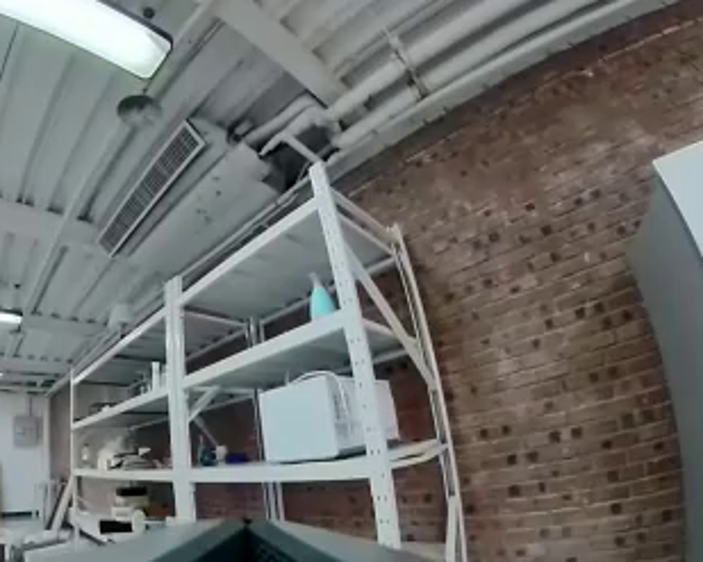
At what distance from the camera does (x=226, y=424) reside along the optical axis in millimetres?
1955

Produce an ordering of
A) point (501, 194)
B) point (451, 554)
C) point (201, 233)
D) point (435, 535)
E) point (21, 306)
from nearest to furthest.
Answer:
point (451, 554) → point (435, 535) → point (501, 194) → point (201, 233) → point (21, 306)

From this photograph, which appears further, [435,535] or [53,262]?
[53,262]

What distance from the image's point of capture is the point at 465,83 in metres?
1.530

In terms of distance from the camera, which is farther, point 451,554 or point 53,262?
point 53,262

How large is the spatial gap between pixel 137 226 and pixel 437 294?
1870 mm

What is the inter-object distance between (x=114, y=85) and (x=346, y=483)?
7.576 feet

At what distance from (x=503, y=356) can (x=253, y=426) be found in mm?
1380

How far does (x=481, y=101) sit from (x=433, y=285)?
948 mm

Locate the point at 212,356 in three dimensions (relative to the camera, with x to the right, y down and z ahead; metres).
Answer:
(-0.953, 0.509, 2.199)

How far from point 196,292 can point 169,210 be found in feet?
2.747

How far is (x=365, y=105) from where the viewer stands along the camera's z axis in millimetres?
1674

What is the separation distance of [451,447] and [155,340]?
5.708ft

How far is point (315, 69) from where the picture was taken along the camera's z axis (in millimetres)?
1647

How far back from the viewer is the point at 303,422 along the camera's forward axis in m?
0.968

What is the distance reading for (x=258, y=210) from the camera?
2126 millimetres

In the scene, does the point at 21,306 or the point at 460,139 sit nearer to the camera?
the point at 460,139

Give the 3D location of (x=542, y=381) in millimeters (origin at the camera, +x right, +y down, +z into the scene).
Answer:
(726, 339, 1230)

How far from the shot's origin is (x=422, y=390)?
146.1cm

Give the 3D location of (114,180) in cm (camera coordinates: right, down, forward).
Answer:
(-150.3, -74.0, 192.0)

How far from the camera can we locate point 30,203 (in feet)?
5.673

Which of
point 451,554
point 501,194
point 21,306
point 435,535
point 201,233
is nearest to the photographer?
point 451,554

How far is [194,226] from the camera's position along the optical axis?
6.895 ft
